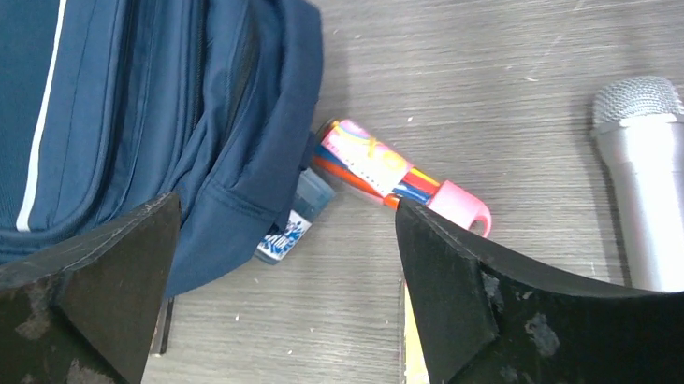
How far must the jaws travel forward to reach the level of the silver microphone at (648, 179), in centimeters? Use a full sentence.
Along the gripper's pointing direction, the silver microphone at (648, 179) lies ahead of the fingertips by 6.6 cm.

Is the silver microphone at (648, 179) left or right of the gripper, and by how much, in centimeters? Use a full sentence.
For the fingers to line up with the silver microphone at (648, 179), the hand should shift 22.1 cm to the right.

